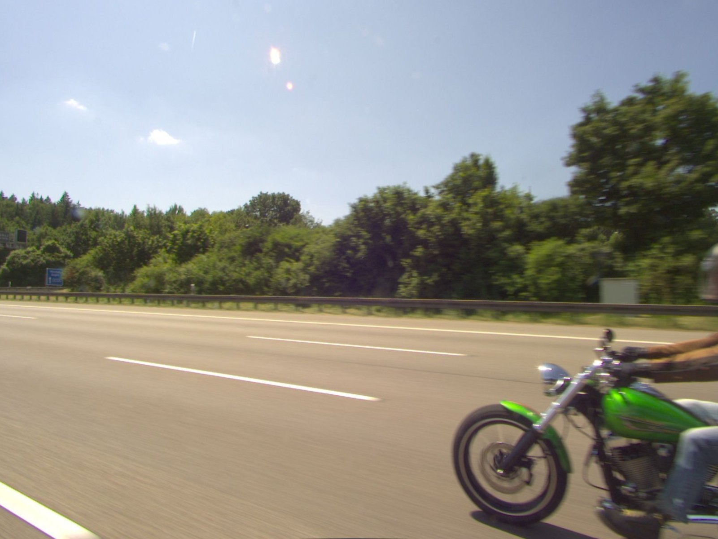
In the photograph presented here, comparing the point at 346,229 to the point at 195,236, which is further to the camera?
the point at 195,236

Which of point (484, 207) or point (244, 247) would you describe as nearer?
point (484, 207)

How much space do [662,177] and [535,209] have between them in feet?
17.8

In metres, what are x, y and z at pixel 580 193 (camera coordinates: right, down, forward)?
(11.36, -3.74, 22.90)

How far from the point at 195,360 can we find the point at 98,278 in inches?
1507

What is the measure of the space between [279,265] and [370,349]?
20988 millimetres

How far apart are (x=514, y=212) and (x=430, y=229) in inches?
169

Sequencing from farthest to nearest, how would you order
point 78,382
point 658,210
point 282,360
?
point 658,210
point 282,360
point 78,382

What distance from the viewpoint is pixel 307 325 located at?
1445 cm

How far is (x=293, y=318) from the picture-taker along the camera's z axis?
17.4 m

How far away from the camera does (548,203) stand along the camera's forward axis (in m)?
22.5

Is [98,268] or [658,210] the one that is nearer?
[658,210]

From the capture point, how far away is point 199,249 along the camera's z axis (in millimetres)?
37679

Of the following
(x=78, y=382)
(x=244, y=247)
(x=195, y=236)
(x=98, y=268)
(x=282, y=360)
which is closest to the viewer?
(x=78, y=382)

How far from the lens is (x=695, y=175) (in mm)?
18221

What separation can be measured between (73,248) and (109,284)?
47748mm

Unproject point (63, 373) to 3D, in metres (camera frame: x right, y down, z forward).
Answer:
(-4.92, 1.65, 7.22)

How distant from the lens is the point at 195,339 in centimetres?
1118

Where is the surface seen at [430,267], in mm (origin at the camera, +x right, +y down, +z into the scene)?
(3699, -108, 22972)

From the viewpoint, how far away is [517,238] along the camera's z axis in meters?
22.8

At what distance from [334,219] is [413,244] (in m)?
6.38

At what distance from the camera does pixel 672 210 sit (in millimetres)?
22734

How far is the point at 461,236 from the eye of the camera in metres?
22.9
